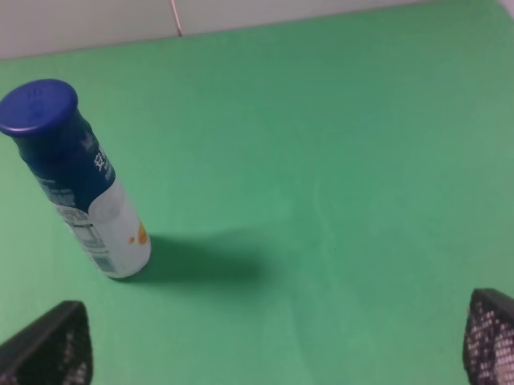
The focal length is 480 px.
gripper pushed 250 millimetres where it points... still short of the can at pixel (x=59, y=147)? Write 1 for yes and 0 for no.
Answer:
0
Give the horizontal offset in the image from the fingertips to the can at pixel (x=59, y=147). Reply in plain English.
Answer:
The lateral move that lines the hand up with the can at pixel (x=59, y=147) is 4.7 inches to the left.
